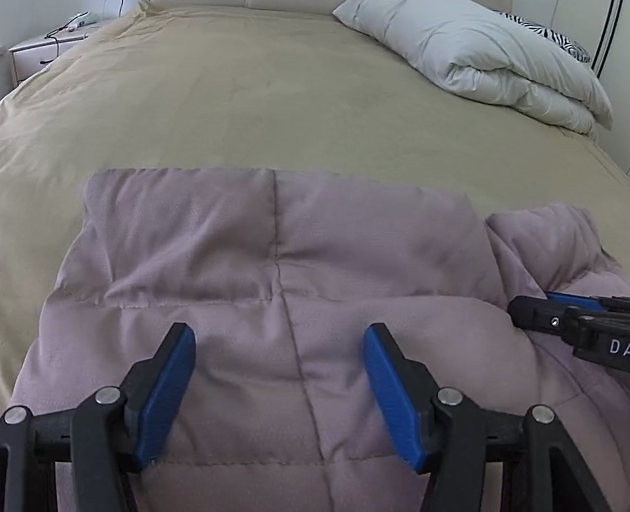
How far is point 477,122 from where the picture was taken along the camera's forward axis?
60.7 cm

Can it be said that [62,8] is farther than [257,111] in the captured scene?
Yes

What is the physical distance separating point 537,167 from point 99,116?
0.722 meters

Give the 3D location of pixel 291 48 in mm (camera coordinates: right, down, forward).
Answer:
(-48, -511, 732)

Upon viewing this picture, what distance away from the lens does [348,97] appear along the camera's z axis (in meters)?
0.539

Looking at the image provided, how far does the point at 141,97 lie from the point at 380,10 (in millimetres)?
904

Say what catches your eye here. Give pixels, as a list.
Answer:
- jacket (278, 278)

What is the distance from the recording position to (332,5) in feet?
3.873

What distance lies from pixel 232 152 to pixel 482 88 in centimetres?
67.8

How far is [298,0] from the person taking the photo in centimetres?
115.0

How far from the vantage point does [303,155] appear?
36.7 cm

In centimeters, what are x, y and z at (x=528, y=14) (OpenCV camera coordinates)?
(134.6, -139.7, 136.0)

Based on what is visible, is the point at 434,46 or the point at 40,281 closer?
the point at 40,281

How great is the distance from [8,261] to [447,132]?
1.992 feet

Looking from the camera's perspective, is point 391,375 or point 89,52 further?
point 89,52

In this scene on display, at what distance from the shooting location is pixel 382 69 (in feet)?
2.454

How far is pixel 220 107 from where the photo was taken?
422mm

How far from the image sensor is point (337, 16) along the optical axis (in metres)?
1.172
